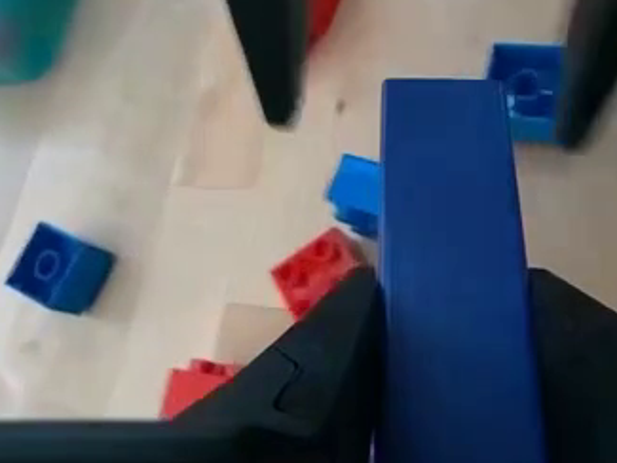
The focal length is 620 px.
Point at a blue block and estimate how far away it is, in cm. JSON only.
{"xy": [458, 429], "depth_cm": 8.6}
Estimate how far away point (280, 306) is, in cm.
25.3
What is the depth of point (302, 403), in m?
0.062
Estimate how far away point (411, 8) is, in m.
0.284
